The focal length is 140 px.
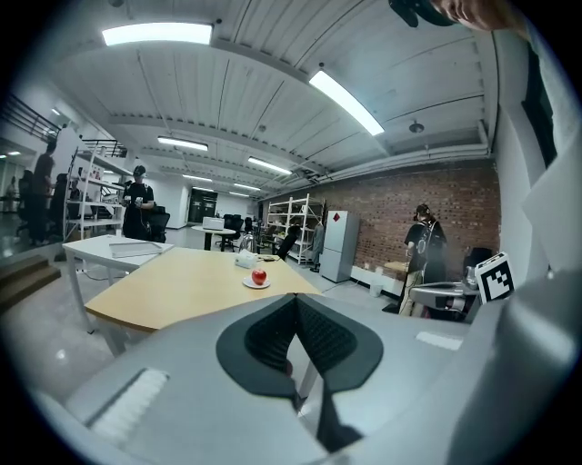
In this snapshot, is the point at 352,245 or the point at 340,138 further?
the point at 352,245

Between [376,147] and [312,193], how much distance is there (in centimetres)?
241.7

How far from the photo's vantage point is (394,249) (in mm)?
2244

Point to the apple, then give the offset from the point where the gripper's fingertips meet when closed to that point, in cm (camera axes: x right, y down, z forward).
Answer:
[260,277], offset (-17.4, 19.8, 56.5)

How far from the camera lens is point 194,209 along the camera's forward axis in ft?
15.890

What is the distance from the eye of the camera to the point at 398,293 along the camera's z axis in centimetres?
201.3

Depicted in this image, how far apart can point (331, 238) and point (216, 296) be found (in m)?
2.634

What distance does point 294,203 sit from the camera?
4.769 metres

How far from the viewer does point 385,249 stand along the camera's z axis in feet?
7.857

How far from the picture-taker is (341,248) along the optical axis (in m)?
2.636

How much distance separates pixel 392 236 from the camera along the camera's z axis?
2.299 meters

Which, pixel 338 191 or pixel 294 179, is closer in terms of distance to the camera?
pixel 338 191

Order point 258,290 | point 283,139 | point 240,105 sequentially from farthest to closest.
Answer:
point 283,139 → point 240,105 → point 258,290

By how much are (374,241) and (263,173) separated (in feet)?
13.603

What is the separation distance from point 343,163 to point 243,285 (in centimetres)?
366.5

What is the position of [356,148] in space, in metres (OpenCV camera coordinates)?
(1.348, -1.721, 2.534)

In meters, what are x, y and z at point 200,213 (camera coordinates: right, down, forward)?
(-3.762, -0.611, 4.967)

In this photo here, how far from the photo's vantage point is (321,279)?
2.853 m
